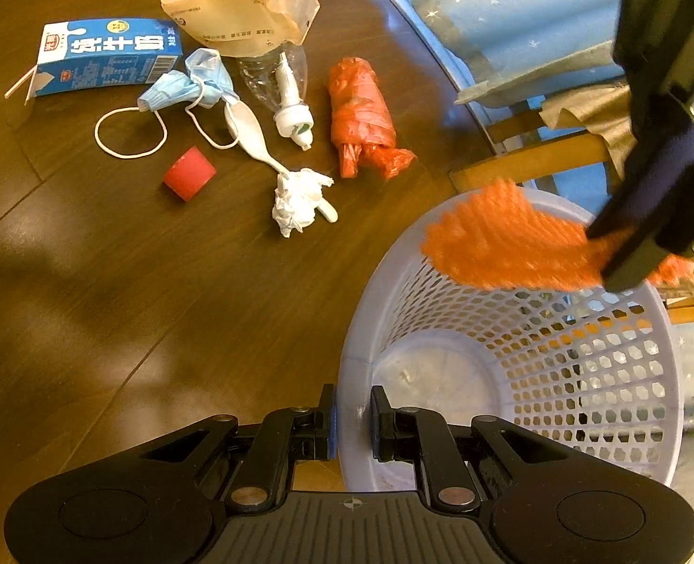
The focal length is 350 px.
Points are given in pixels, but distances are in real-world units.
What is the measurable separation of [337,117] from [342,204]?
95 millimetres

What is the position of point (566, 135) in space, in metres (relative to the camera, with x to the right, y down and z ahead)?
(0.318, -0.222, 0.420)

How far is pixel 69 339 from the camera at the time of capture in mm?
165

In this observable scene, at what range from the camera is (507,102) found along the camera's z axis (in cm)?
64.5

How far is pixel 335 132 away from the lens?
348mm

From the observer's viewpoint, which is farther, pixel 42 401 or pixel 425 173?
pixel 425 173

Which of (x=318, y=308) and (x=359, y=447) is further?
(x=318, y=308)

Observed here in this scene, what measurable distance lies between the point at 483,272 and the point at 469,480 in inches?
2.93

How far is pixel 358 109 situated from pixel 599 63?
42.7 cm

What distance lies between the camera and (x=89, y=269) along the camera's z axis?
7.17 inches

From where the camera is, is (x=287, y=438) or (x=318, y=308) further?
(x=318, y=308)

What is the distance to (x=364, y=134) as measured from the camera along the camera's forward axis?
0.339 m

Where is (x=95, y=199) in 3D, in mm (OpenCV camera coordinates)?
(-166, -60, 191)

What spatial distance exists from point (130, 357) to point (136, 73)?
0.698 feet

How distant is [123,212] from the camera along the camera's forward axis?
204 millimetres

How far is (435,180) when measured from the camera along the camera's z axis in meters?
0.520

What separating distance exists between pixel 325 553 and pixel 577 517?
0.139ft

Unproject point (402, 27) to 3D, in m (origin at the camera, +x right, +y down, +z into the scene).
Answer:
(0.119, -0.550, 0.617)

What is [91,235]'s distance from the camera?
186 millimetres

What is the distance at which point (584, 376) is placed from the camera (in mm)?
218

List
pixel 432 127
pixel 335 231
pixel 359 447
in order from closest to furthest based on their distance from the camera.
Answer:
pixel 359 447, pixel 335 231, pixel 432 127

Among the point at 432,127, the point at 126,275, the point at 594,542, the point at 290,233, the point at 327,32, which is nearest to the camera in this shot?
the point at 594,542

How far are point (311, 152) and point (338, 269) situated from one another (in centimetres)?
12.2
